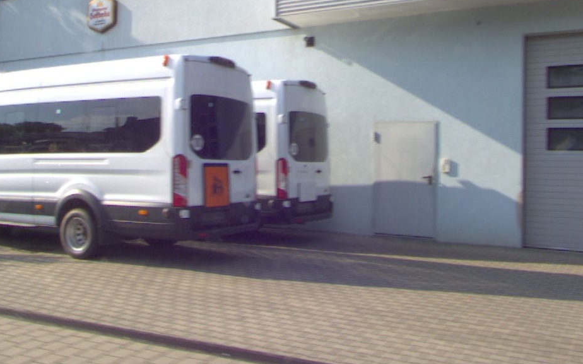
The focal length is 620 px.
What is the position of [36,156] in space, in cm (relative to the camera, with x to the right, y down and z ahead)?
(-379, -37, 886)

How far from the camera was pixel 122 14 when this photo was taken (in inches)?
584

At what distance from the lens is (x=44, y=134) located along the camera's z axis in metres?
8.62

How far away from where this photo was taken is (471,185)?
11234mm

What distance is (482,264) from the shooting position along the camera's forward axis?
30.2ft

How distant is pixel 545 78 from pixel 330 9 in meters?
3.81

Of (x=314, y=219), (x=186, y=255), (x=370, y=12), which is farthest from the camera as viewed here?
(x=370, y=12)

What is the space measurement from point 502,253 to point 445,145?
2.08 m

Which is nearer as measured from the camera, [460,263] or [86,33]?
[460,263]

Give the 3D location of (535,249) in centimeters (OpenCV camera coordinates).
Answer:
(408, 108, 1105)

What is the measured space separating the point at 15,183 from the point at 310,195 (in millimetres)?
4764

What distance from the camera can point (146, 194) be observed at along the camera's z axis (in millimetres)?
7947

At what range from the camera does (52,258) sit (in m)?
8.35

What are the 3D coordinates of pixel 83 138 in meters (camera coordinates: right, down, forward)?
(-2.90, -0.58, 8.39)

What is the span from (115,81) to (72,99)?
2.74 ft

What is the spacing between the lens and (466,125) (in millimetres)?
11254

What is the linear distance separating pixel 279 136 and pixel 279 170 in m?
0.53

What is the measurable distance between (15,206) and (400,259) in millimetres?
5836

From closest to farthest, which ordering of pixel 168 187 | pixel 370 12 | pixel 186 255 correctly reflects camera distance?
1. pixel 168 187
2. pixel 186 255
3. pixel 370 12

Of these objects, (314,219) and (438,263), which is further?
(314,219)

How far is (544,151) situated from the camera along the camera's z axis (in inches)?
431

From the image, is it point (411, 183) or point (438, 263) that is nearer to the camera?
point (438, 263)

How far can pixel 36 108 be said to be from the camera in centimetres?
885
